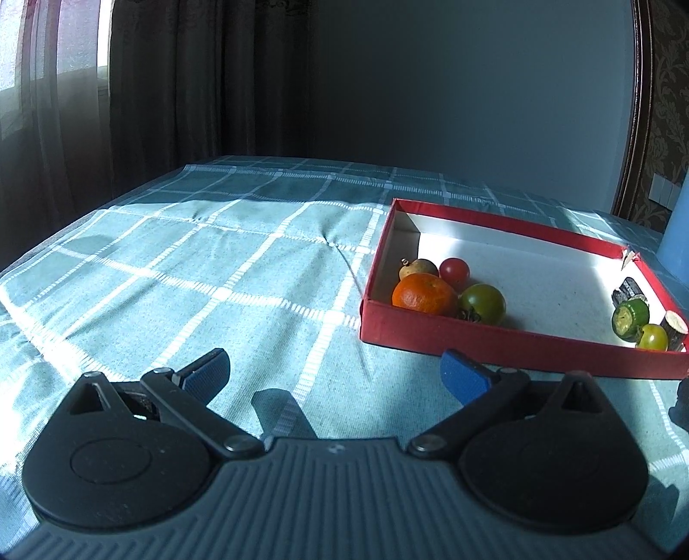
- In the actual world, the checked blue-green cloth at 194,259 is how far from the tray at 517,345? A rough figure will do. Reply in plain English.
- They're about 27cm apart.
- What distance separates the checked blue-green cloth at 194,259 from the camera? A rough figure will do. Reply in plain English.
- It's roughly 28cm from the lens.
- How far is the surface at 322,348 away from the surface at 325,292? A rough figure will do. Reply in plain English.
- approx 6cm
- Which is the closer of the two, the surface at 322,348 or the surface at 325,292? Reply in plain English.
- The surface at 322,348.
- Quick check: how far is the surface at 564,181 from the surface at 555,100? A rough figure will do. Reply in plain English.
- About 29cm apart.
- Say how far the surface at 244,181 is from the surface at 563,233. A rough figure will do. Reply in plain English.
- My estimate is 46cm.
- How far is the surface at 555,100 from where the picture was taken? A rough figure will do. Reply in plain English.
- Its depth is about 77cm.
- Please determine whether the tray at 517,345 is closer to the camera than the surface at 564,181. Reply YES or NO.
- YES.
